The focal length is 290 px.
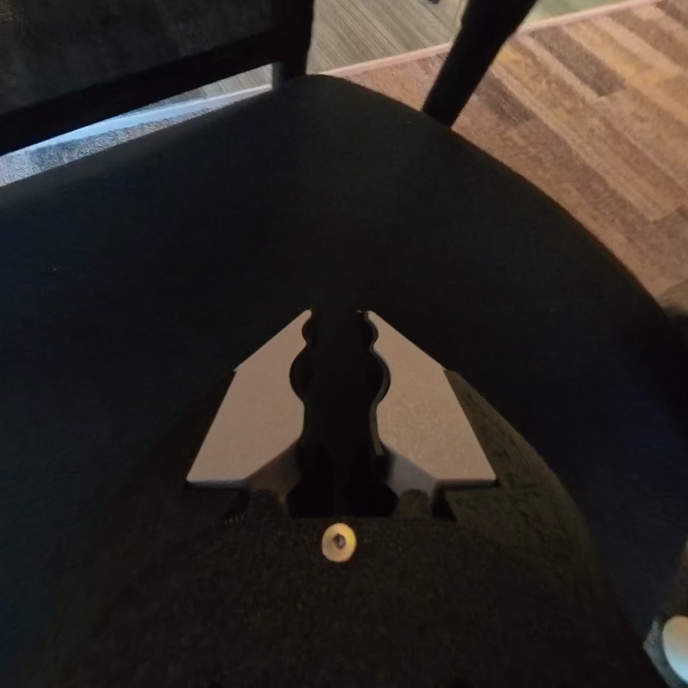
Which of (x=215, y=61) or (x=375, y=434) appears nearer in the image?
(x=375, y=434)

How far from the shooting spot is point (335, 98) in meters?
0.25

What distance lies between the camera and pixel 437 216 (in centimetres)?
20.5

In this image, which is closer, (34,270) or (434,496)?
(434,496)

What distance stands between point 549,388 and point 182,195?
27.3 centimetres

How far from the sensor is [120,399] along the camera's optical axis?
0.16 metres

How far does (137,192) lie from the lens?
20.6 centimetres

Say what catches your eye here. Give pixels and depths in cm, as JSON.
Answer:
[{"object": "dark seat", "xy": [335, 208], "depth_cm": 21.0}]

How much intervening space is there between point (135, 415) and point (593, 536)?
24.6cm

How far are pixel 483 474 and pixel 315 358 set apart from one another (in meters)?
0.12

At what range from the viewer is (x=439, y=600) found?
0.142 ft

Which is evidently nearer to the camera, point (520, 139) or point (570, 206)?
point (570, 206)

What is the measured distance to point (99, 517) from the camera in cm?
13.7

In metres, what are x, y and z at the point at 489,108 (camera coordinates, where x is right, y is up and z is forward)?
(0.495, 0.800, 0.982)

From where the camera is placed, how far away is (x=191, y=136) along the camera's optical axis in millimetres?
230

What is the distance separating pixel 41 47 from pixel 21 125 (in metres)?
0.05

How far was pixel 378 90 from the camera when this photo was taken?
966mm

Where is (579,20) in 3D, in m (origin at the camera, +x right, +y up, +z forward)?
(1.017, 1.400, 1.248)
